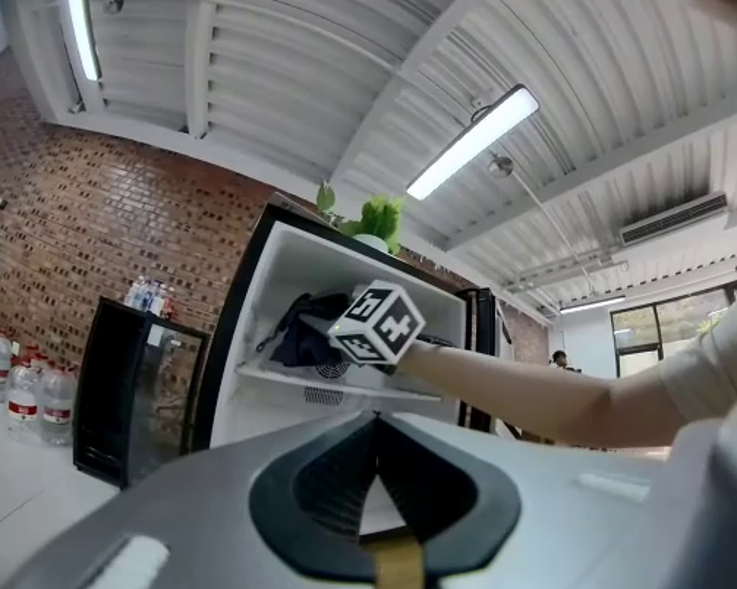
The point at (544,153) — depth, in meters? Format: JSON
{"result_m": 1.454}
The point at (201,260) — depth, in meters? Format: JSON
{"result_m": 1.510}
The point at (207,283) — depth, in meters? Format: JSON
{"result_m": 1.496}
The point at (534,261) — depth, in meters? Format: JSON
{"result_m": 2.917}
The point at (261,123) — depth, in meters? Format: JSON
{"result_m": 1.672}
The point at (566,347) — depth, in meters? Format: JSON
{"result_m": 3.282}
